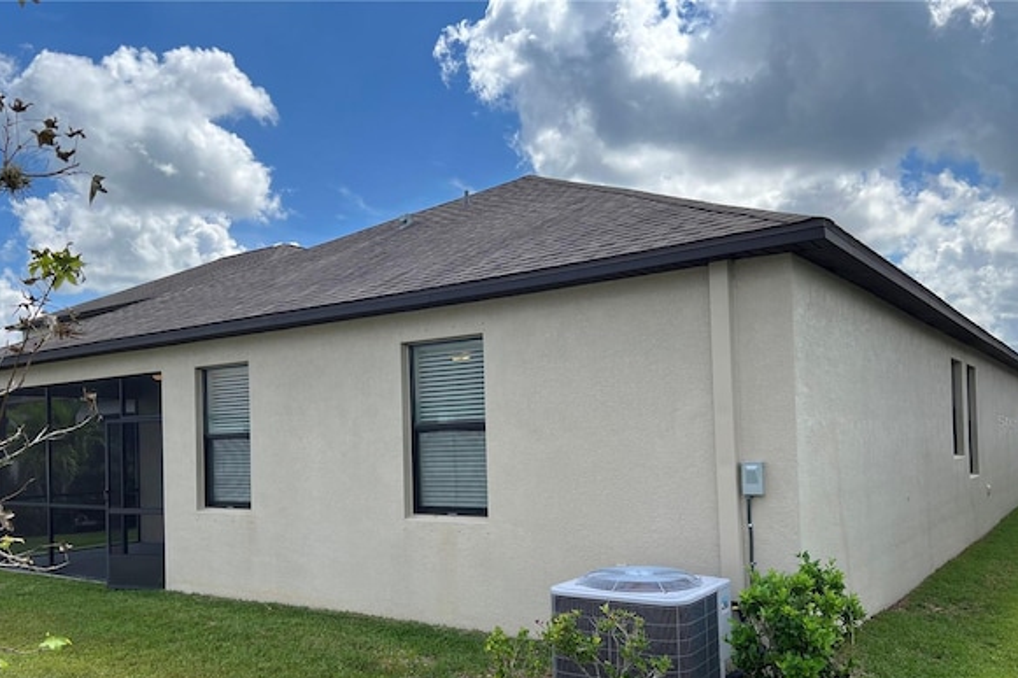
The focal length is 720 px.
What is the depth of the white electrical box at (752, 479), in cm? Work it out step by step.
Endpoints: (752, 461), (752, 497)
Real size ≈ 25.4 cm
Size in pixels = 497 - 461 = 36 px
Depth = focal length * real size / size in pixels = 720 * 25.4 / 36 = 508.0 cm
